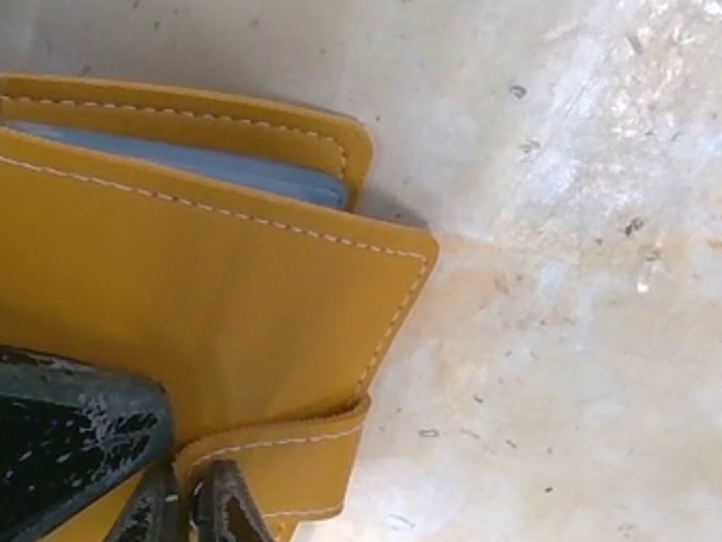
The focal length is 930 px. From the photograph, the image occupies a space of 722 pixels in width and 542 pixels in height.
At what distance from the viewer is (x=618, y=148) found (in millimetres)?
148

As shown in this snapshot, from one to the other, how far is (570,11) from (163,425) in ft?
0.270

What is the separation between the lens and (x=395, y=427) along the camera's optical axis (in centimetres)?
16.7

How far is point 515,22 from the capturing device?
0.140 m

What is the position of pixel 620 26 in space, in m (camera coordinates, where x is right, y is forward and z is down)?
(0.036, 0.141, -0.034)

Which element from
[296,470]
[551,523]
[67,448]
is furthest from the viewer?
[551,523]

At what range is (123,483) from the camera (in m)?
0.129

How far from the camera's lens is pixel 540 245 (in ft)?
0.504

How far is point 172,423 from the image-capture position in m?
0.132

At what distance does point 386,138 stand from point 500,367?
4.5 cm

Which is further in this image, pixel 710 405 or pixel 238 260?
pixel 710 405

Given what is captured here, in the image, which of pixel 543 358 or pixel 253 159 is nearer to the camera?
pixel 253 159

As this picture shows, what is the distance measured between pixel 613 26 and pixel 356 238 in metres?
0.047

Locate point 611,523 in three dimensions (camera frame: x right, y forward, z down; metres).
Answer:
(0.045, 0.175, 0.047)

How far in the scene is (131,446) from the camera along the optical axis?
5.01 inches

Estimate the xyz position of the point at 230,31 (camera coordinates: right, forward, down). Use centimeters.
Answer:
(-2.0, 14.0, -3.6)

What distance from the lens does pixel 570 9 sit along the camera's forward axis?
14.0 centimetres

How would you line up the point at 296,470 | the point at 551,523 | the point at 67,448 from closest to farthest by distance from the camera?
the point at 67,448, the point at 296,470, the point at 551,523

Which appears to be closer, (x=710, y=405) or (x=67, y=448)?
(x=67, y=448)

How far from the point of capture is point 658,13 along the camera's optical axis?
0.459 ft

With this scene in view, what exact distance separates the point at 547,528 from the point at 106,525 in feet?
0.280

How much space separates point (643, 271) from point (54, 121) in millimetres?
94
